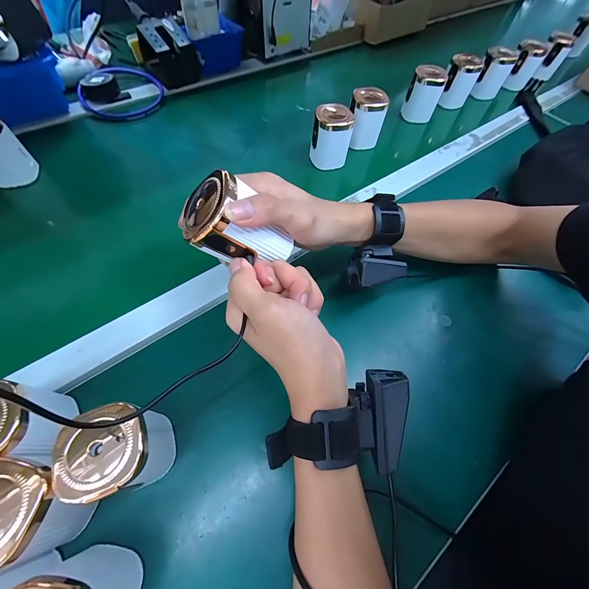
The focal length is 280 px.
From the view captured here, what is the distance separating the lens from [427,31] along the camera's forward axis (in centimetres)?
79.8

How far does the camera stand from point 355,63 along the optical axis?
2.280ft

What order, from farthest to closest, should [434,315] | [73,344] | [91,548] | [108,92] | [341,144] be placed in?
1. [108,92]
2. [341,144]
3. [434,315]
4. [73,344]
5. [91,548]

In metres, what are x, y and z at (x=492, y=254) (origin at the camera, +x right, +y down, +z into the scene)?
(0.232, -0.047, 0.326)

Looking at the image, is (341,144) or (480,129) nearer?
(341,144)

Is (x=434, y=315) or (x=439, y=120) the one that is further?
(x=439, y=120)

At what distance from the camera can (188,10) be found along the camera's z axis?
487 mm

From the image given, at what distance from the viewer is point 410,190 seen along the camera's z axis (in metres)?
0.438

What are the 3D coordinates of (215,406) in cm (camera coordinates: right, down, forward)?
(-7.8, 11.1, 27.4)

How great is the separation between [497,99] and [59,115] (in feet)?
2.885

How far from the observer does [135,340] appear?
0.288 metres

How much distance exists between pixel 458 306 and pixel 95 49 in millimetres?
782

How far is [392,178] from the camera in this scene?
44.1cm

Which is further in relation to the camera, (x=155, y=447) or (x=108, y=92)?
(x=108, y=92)

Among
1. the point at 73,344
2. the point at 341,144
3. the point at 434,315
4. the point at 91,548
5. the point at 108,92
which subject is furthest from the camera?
the point at 108,92

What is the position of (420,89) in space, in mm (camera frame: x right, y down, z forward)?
(219, -358, 484)

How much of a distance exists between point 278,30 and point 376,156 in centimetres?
31.3

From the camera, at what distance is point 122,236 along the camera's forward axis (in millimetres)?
616

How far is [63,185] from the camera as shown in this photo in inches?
20.52

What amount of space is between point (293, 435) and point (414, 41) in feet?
3.483

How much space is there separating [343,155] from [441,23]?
2.552ft

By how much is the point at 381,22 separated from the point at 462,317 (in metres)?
0.759

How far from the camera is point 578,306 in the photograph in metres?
0.347
